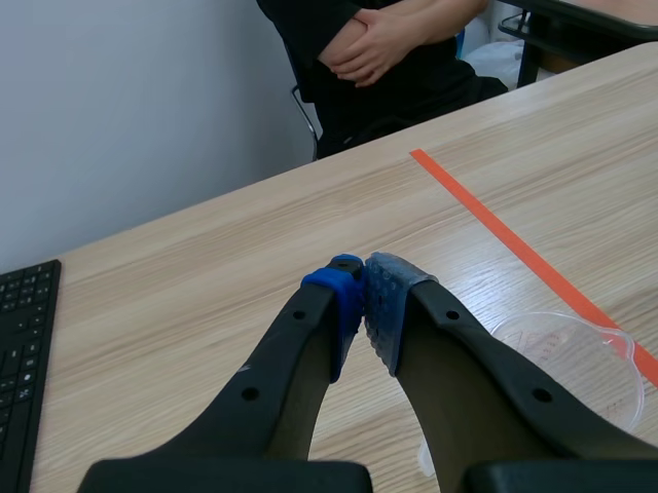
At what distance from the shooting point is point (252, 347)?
0.410 meters

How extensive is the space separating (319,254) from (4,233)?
45.9cm

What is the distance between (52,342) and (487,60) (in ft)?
7.447

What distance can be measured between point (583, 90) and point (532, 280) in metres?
0.425

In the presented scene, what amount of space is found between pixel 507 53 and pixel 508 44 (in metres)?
0.121

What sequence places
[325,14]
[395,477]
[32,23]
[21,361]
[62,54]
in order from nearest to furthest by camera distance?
[395,477], [21,361], [32,23], [62,54], [325,14]

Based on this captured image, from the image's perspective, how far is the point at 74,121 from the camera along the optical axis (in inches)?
24.98

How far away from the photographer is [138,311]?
467mm

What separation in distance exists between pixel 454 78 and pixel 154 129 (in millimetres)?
659

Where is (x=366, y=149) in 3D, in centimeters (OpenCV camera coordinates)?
(5.2, -16.2, 62.3)

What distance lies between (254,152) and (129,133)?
0.371m

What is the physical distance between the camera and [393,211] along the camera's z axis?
0.518m

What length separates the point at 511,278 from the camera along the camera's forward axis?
0.417m

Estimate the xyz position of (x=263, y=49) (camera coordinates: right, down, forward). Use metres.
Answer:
(-0.166, -0.495, 0.968)

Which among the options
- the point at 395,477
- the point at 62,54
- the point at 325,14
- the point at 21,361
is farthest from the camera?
the point at 325,14

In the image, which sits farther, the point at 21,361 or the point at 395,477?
the point at 21,361

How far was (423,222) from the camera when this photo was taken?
494 mm

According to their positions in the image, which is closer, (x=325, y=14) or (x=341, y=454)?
(x=341, y=454)

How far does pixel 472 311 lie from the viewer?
398 mm

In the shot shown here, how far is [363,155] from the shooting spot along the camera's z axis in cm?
61.3

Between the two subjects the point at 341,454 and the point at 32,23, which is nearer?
the point at 341,454

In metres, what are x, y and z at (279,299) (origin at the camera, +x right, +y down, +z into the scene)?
(-0.059, 0.050, 0.447)

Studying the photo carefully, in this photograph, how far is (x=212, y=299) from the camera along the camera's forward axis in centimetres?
46.3
